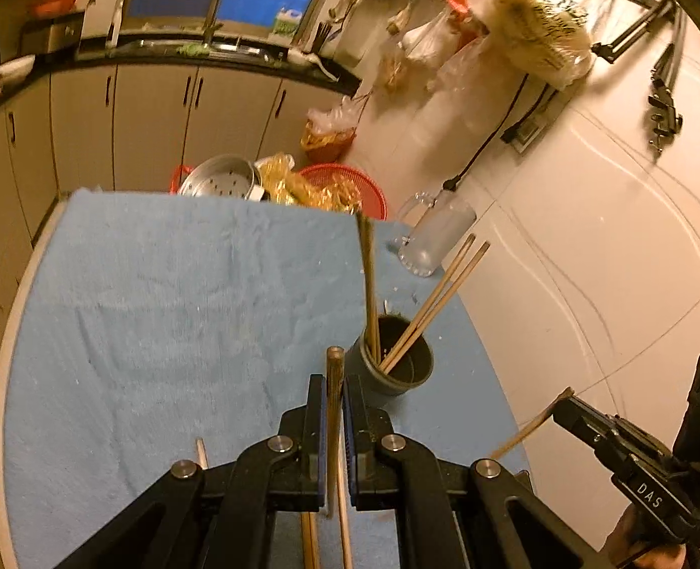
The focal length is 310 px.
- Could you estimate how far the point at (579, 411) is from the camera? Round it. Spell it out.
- Fourteen centimetres
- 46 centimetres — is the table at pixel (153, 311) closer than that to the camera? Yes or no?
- Yes
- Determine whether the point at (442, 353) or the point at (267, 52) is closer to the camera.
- The point at (442, 353)
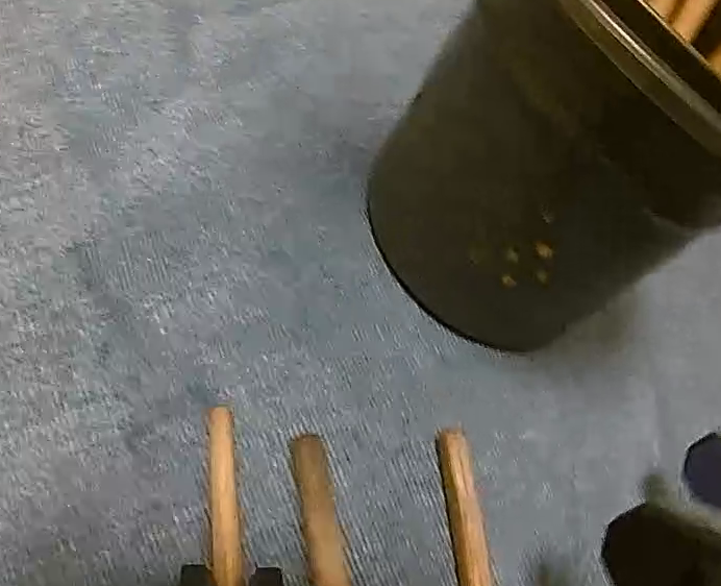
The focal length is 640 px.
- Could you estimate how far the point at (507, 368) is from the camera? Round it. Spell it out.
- Fifteen centimetres
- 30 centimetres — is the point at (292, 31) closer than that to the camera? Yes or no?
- Yes
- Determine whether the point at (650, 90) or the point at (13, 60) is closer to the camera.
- The point at (650, 90)
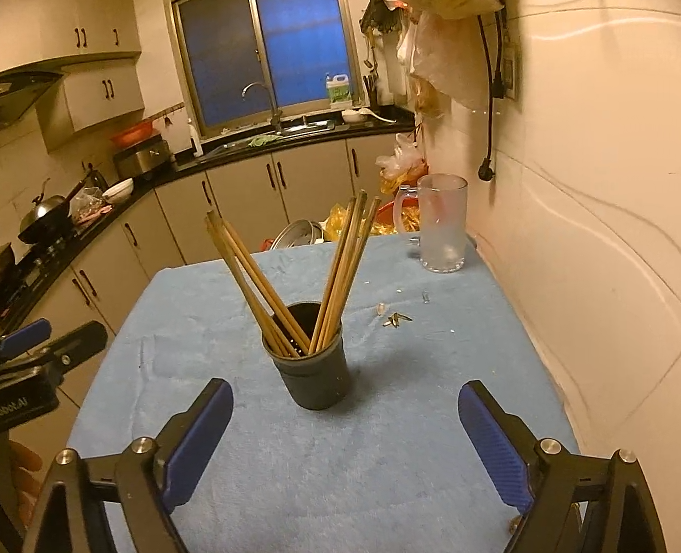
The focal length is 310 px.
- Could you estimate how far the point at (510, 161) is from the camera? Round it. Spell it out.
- Fifty-three centimetres
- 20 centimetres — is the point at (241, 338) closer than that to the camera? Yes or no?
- No
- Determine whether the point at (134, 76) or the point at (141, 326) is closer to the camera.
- The point at (141, 326)
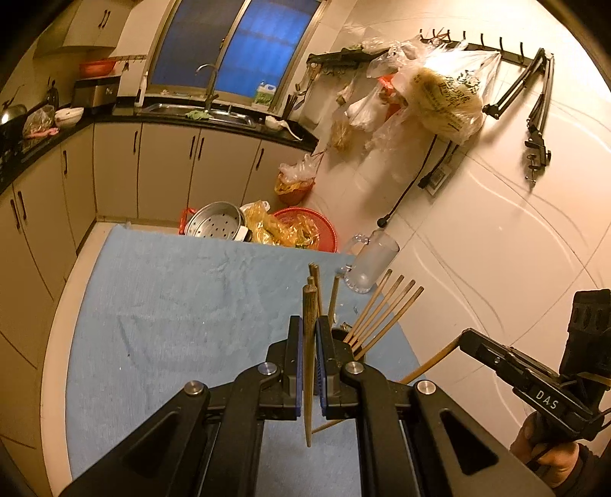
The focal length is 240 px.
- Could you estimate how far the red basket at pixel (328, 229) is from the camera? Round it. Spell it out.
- Ninety-nine centimetres
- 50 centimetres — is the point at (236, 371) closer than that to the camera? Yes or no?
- Yes
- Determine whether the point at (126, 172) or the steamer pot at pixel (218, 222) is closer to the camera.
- The steamer pot at pixel (218, 222)
